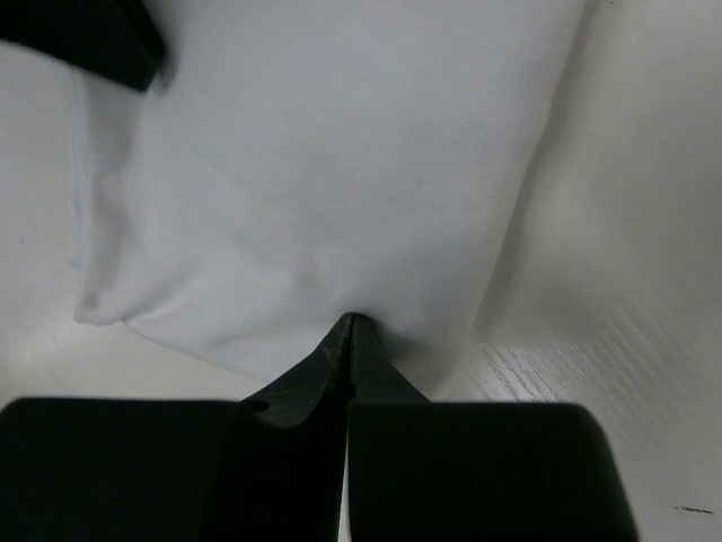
Pixel (99, 264) lies at roughly 18.1cm from the camera.
From the camera, pixel (219, 333) is more distant than pixel (434, 479) by 13.7cm.
The picture puts pixel (238, 154) at a depth of 14.0cm.
